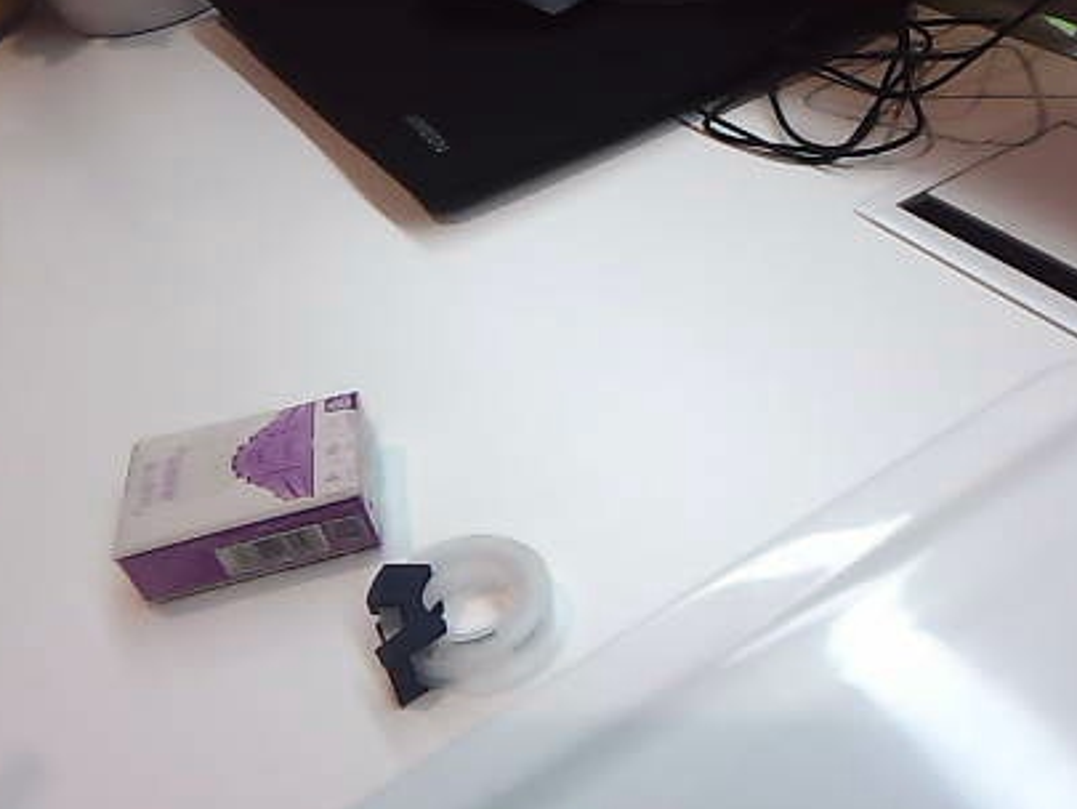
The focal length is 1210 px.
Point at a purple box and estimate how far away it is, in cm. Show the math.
Position in the image: (245, 501)
Edges: (115, 531), (368, 469)
Size in the image = √((368 − 115)² + (531 − 469)²) = 260 px
True size ≈ 7.7 cm
Depth = focal length × true size / size in the image = 1210 × 7.7 / 260 = 35.8 cm
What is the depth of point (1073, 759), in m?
0.282
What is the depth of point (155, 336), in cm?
49.7
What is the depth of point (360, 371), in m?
0.456
